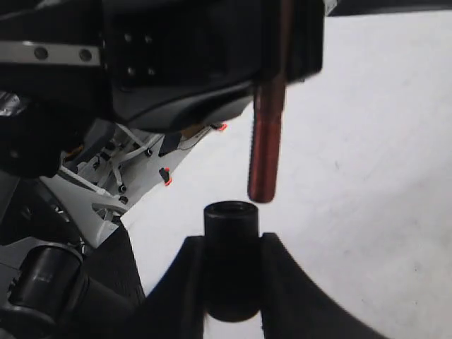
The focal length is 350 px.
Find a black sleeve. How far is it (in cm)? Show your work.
Pixel: (232, 255)
Edge pixels: (229, 201), (233, 322)
Size in the image = √((233 − 229)² + (322 − 201)²) = 121 px
True size ≈ 3.6 cm
Depth = focal length × true size ÷ size in the image = 350 × 3.6 ÷ 121 = 10.4 cm
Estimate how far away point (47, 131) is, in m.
0.18
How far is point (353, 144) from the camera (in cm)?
43.1
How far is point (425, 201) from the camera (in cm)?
32.7
